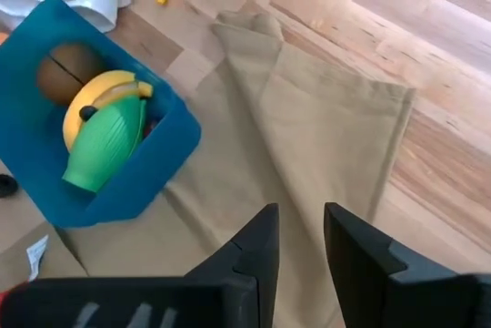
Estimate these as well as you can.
What left-right and up-down translation of the end effector aligns it with the banana, leaving depth alone? Left: 16.0 centimetres and up: 3.0 centimetres
Is the tan cloth at pixel (304, 122) less than 31 centimetres from the gripper's fingertips? Yes
How far should you strafe to line up with the small dark ball at pixel (1, 187)? Left: 28.0 centimetres
How far to go forward till I'm level with the small dark ball at pixel (1, 187)? 16.3 centimetres
